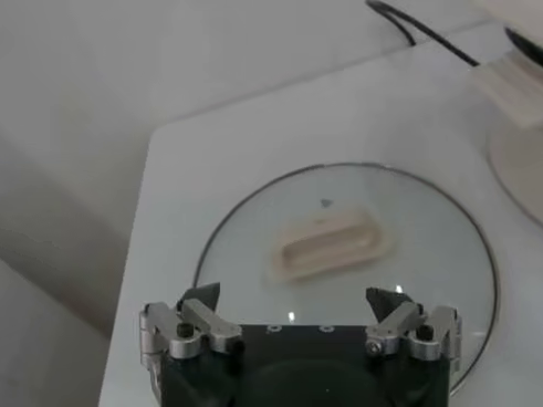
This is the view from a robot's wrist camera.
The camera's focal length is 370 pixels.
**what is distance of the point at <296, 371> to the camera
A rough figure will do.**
Estimated at 5 inches.

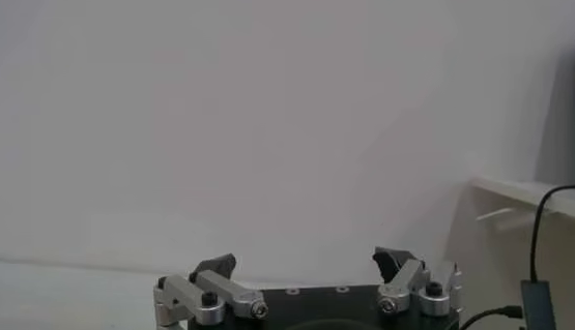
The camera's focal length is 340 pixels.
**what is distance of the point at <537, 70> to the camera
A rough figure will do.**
Estimated at 21 inches.

